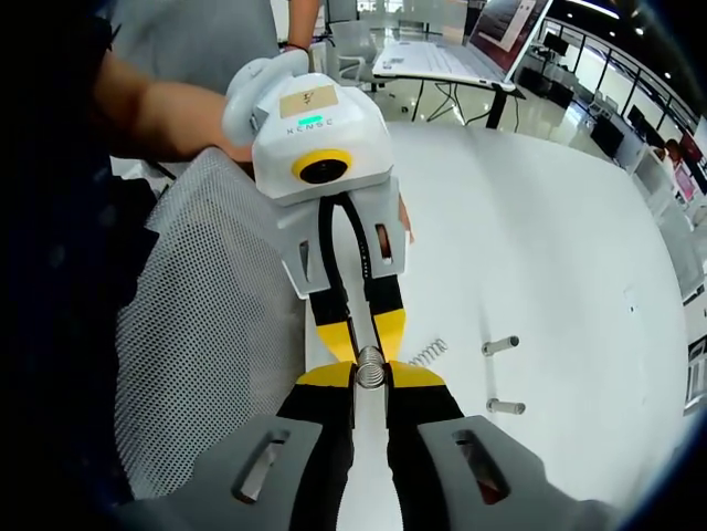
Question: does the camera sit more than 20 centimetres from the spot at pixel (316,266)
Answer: No

